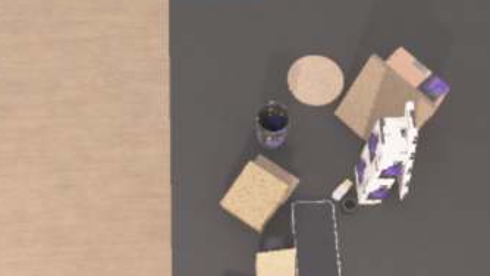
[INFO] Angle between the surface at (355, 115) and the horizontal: 63 deg
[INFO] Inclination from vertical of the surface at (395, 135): 90 deg
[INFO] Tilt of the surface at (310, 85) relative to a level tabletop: 0 deg
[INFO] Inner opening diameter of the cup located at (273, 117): 52 mm
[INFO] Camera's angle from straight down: 26 deg
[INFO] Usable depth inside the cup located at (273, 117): 78 mm
